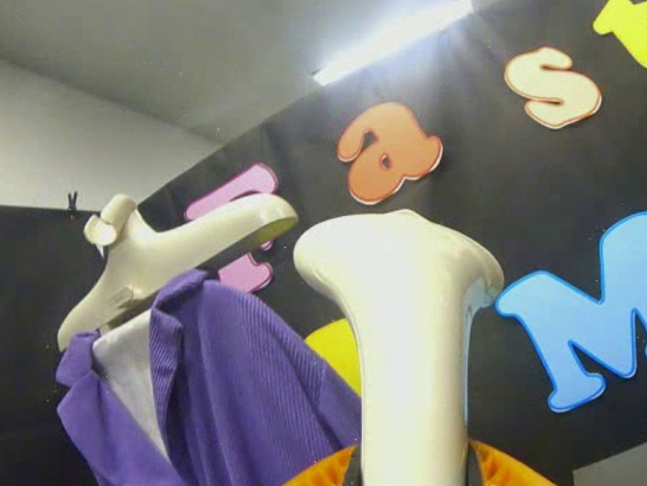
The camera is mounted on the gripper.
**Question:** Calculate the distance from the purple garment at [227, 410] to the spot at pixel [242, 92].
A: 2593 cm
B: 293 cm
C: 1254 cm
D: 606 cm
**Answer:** B

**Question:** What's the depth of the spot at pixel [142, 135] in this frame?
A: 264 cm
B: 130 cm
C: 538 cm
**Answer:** A

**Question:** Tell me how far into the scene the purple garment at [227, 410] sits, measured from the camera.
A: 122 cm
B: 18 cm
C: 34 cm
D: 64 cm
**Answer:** C

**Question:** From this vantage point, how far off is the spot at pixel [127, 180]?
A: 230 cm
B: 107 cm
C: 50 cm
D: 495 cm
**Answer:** A

